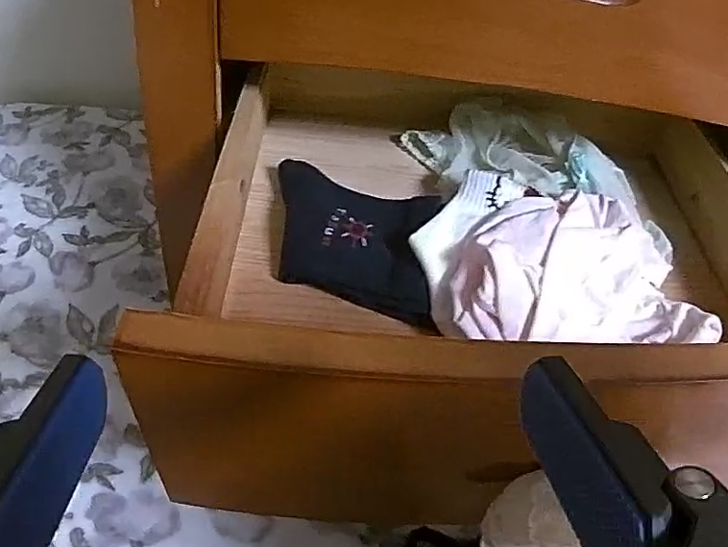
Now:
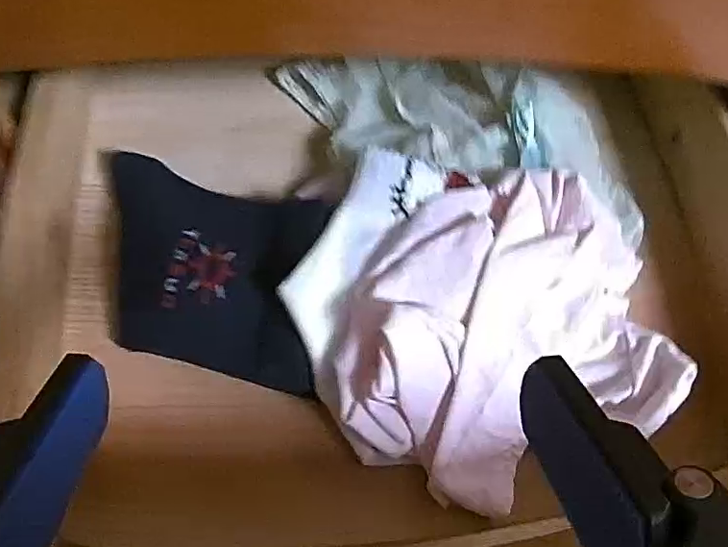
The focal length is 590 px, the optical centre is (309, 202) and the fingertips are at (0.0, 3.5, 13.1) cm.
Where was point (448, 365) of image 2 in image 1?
[531, 289]
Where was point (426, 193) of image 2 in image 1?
[511, 197]
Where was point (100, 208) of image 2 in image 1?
[266, 198]
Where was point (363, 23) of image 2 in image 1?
[473, 57]
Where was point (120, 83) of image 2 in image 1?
[281, 129]
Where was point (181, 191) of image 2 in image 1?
[332, 188]
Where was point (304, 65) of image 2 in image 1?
[419, 131]
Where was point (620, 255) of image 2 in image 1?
[654, 256]
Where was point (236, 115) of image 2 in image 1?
[370, 159]
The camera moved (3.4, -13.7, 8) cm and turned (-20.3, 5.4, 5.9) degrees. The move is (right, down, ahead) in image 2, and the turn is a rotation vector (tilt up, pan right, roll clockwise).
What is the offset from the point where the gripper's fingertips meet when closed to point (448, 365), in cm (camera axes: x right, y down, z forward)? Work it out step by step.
Match in image 1: (531, 289)
Lens distortion: small
With the camera's turn undone = (531, 289) rotated by (20.3, -5.4, -5.9) degrees = (469, 58)
Parallax in y = 58 - 365 = -307 px
Pixels from centre = 58 - 202 = -144 px
Depth = (focal length * move down - pixels from centre * move ahead) / parallax = (590 * (-13.7) - (-144) * 8) / (-307) = (-8083 - (-1152)) / (-307) = -6931 / (-307) = 22.6 cm
Right of the camera: about 5.6 cm
Down from the camera: about 6.5 cm
Offset = (right, down, depth) - fingertips = (5.6, 6.5, 22.6) - (0.0, 3.5, 13.1) = (5.6, 3.0, 9.5) cm
Between the fingers? no
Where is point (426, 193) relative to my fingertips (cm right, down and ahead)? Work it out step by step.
Match in image 1: (511, 197)
Lens distortion: small
With the camera's turn undone = (511, 197) rotated by (20.3, -5.4, -5.9) degrees = (450, -38)
Parallax in y = -38 - 193 = -231 px
Pixels from centre = -38 - 202 = -240 px
Depth = (focal length * move down - pixels from centre * move ahead) / parallax = (590 * (-13.7) - (-240) * 8) / (-231) = (-8083 - (-1920)) / (-231) = -6163 / (-231) = 26.7 cm
Right of the camera = (x - centre x) * depth / focal length = (426 - 309) * 26.7 / 590 = 5.3 cm
Down from the camera = (y - centre y) * depth / focal length = (193 - 202) * 26.7 / 590 = -0.4 cm
Offset = (right, down, depth) - fingertips = (5.3, -0.4, 26.7) - (0.0, 3.5, 13.1) = (5.3, -3.9, 13.6) cm
Between the fingers? no
